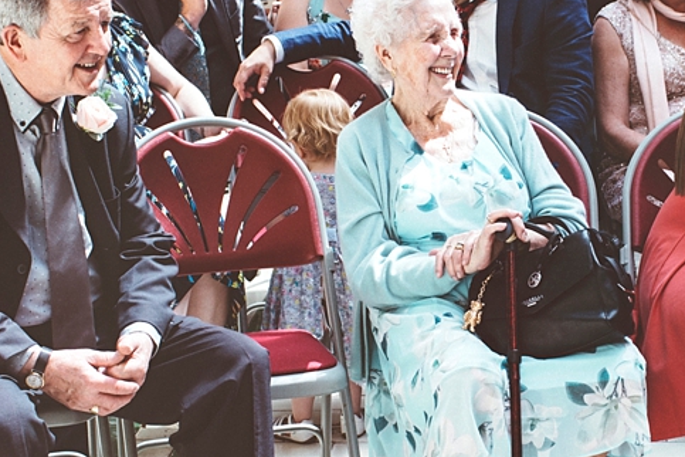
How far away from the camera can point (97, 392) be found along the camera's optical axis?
2.98m

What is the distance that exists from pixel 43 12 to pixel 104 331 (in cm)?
72

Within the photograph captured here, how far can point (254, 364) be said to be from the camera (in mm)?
3123

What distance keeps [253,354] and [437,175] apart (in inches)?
22.7

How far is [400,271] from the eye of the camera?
10.5 ft

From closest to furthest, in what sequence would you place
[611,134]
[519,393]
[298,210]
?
[519,393], [298,210], [611,134]

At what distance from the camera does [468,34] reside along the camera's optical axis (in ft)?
14.4

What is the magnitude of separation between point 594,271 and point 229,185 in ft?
3.17

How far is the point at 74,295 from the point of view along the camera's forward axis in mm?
3126

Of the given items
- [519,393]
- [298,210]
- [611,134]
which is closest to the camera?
[519,393]

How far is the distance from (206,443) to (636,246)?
1220 mm

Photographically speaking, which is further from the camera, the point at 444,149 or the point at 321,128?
the point at 321,128

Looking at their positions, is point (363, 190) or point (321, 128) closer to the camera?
point (363, 190)

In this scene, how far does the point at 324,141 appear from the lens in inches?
170

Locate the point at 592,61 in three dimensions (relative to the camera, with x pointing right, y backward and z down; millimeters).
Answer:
(734, -4325, -491)

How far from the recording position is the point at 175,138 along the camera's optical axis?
360 cm

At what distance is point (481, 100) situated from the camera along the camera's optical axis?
3.44m

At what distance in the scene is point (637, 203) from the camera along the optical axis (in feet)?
11.9

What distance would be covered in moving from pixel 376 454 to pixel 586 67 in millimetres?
1514

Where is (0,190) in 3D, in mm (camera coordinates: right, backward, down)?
(-677, -3030, -74)

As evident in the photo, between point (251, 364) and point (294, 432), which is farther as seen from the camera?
point (294, 432)

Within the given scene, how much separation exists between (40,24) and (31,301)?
565mm

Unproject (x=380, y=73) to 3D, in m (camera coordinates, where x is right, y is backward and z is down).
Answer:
(0.09, -3.41, -0.36)
